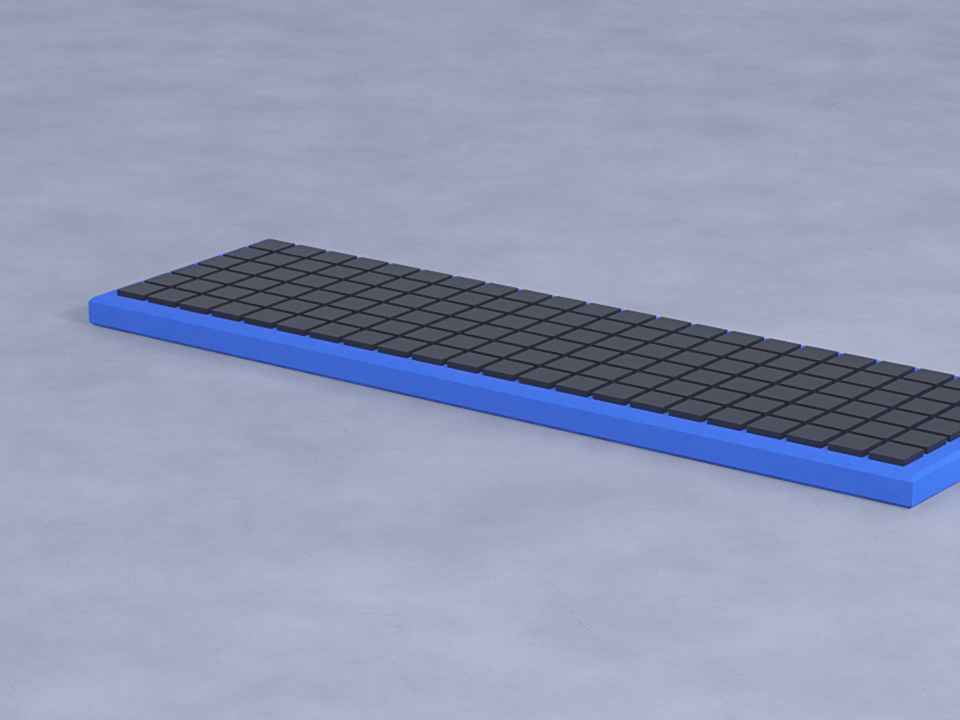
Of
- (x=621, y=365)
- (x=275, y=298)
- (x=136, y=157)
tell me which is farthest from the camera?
(x=136, y=157)

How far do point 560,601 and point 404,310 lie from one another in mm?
327

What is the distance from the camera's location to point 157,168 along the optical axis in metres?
1.896

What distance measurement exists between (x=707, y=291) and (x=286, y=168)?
0.324 meters

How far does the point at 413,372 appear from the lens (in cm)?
150.0

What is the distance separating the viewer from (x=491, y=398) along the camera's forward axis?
1477 mm

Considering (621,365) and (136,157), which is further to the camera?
(136,157)

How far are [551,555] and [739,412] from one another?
0.147 meters

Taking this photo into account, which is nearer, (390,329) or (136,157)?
(390,329)

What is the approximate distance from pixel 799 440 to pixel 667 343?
138 millimetres

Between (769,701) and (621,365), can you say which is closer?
(769,701)

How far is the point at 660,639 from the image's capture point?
1236 millimetres

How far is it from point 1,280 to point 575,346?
1.051 feet

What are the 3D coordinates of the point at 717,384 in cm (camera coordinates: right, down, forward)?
(10.1, 1.0, 147.0)

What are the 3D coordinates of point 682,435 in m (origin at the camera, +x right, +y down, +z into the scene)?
(0.083, 0.031, 1.422)

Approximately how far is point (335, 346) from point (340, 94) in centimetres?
56.1

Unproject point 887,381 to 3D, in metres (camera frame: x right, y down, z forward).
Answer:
(0.173, 0.009, 1.472)

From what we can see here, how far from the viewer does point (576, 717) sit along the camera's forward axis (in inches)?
46.02

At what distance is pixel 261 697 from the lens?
46.68 inches

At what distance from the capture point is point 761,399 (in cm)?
144.7

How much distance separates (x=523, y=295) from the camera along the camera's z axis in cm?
159.6

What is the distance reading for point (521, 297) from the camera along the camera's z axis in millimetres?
1593

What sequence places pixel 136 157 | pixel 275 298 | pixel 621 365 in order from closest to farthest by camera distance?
pixel 621 365, pixel 275 298, pixel 136 157
